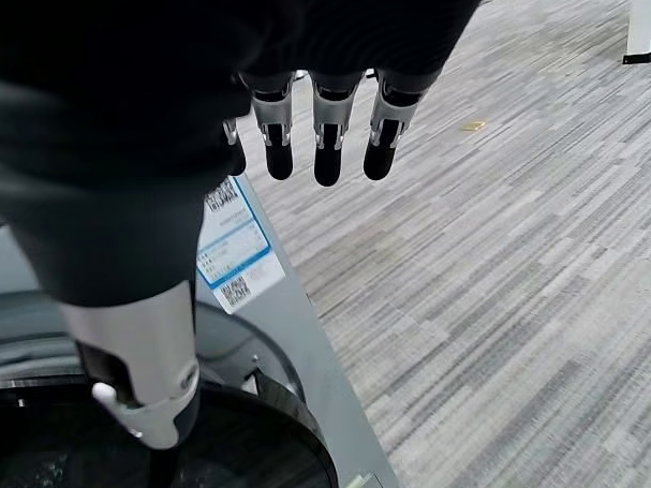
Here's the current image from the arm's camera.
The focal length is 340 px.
The point at (46, 263) has a depth from the camera of 5.5 cm.
The depth of the point at (423, 179) is 142.9 cm.
The real-world distance between the point at (46, 263) and the point at (488, 169) is approximately 144.9 cm.
The z-distance from the camera to the point at (297, 371) is 34.1 cm.
The distance between the lens and the point at (488, 169) is 131.5 cm.
